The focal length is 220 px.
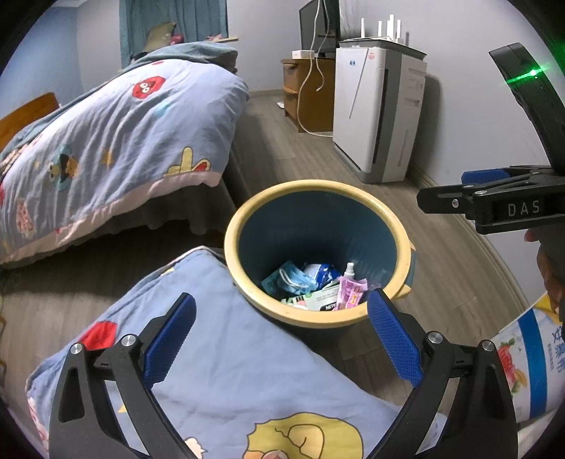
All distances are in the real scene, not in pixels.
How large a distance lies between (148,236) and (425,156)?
1161mm

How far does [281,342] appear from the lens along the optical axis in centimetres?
21.8

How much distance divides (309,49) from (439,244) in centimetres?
158.0

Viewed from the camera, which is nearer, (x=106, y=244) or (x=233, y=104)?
(x=233, y=104)

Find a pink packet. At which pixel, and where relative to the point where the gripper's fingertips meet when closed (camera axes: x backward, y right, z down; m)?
(348,293), offset (-0.259, 0.126, 0.080)

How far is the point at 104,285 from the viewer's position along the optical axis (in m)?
0.52

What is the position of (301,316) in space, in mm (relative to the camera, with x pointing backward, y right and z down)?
(-210, 19, 84)

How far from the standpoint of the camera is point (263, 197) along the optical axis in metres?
0.36

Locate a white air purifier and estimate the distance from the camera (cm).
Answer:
(378, 113), 64.5 cm

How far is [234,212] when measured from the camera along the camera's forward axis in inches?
19.79

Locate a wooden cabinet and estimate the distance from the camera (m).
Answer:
(307, 95), 1.115 m

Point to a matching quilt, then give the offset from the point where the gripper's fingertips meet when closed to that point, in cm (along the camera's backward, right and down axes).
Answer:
[124,124], offset (-17.1, -31.1, -25.0)

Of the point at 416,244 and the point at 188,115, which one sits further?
the point at 416,244

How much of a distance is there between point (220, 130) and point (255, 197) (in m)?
0.13

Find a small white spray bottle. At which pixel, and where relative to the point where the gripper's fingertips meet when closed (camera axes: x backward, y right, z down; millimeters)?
[350, 270], offset (-303, 141, 42)

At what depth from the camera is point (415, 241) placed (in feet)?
2.04

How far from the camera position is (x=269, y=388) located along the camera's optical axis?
0.18 metres

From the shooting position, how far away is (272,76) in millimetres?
2336

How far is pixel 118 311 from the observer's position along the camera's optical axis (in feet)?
0.75

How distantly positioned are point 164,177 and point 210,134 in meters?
0.10

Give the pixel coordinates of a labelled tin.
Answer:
[523,364]

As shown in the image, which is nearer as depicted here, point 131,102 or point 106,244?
point 131,102

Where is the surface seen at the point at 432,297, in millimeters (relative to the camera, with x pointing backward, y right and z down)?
(-478, 414, 177)
